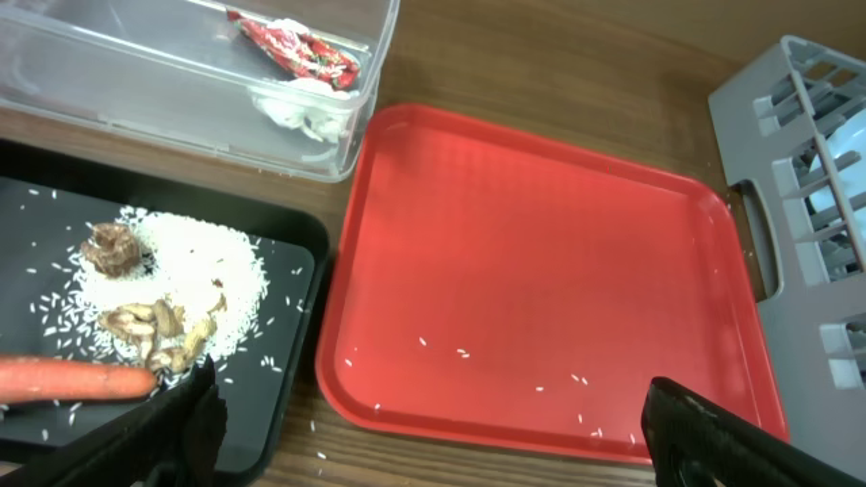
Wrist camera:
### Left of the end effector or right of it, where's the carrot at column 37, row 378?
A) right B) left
B

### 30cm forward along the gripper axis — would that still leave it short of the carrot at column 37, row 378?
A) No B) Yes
A

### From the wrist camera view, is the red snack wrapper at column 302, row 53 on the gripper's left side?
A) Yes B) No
A

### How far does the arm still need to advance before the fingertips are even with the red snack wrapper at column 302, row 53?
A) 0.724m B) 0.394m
B

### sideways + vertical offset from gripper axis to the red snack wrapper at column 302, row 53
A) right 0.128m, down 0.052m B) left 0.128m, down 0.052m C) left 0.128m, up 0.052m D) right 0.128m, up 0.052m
C

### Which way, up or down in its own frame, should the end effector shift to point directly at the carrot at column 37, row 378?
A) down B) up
A

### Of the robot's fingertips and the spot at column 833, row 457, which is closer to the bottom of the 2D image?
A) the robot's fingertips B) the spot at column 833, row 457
B

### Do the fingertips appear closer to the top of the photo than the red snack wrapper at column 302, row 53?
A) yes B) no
B

